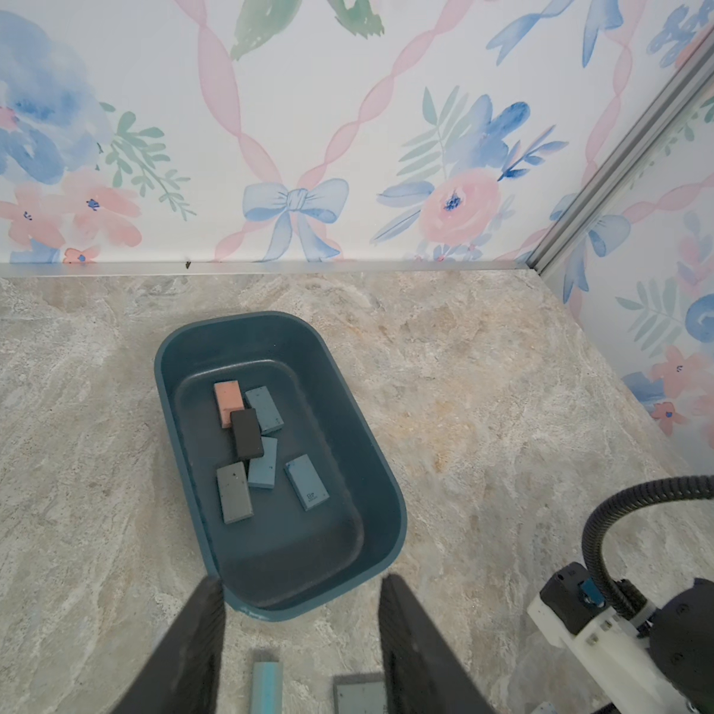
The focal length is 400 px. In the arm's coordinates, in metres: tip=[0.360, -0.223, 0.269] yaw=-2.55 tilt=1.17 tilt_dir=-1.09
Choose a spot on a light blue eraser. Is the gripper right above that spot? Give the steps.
Light blue eraser: at (262, 467)
Going straight down, the gripper lands at: (216, 672)
Error right in the picture ≈ 0.020 m
Error up in the picture ≈ 0.142 m
Picture right, in the arm's axes = (cos(yaw), sin(yaw)) = (cos(-2.55), sin(-2.55)) = (-0.830, -0.558)
Picture up, in the arm's axes = (-sin(yaw), cos(yaw)) = (0.558, -0.830)
Move = error right × picture right + error up × picture up = 0.020 × (-0.830, -0.558) + 0.142 × (0.558, -0.830) = (0.063, -0.129) m
New position = tip + move = (0.360, -0.223) + (0.063, -0.129) = (0.423, -0.352) m
Length of the move = √(0.063² + (-0.129)²) = 0.144 m
Lined up (within 0.02 m)? 0.144 ≥ 0.02, so no
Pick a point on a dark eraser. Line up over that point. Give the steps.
Dark eraser: at (247, 432)
Going straight down, the gripper lands at: (216, 672)
Error right in the picture ≈ 0.003 m
Error up in the picture ≈ 0.167 m
Picture right, in the arm's axes = (cos(yaw), sin(yaw)) = (cos(-2.55), sin(-2.55)) = (-0.830, -0.558)
Picture up, in the arm's axes = (-sin(yaw), cos(yaw)) = (0.558, -0.830)
Move = error right × picture right + error up × picture up = 0.003 × (-0.830, -0.558) + 0.167 × (0.558, -0.830) = (0.091, -0.140) m
New position = tip + move = (0.360, -0.223) + (0.091, -0.140) = (0.451, -0.363) m
Length of the move = √(0.091² + (-0.140)²) = 0.167 m
Lined up already (within 0.02 m)? 0.167 ≥ 0.02, so no
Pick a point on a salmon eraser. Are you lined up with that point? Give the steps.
Salmon eraser: at (226, 390)
Going straight down, the gripper lands at: (216, 672)
Error right in the picture ≈ -0.020 m (as if seen from straight overhead; perspective puts the point's pixel right of the landing spot)
Error up in the picture ≈ 0.214 m
Picture right, in the arm's axes = (cos(yaw), sin(yaw)) = (cos(-2.55), sin(-2.55)) = (-0.830, -0.558)
Picture up, in the arm's axes = (-sin(yaw), cos(yaw)) = (0.558, -0.830)
Move = error right × picture right + error up × picture up = -0.020 × (-0.830, -0.558) + 0.214 × (0.558, -0.830) = (0.136, -0.166) m
New position = tip + move = (0.360, -0.223) + (0.136, -0.166) = (0.496, -0.389) m
Length of the move = √(0.136² + (-0.166)²) = 0.215 m
Lined up (within 0.02 m)? 0.215 ≥ 0.02, so no
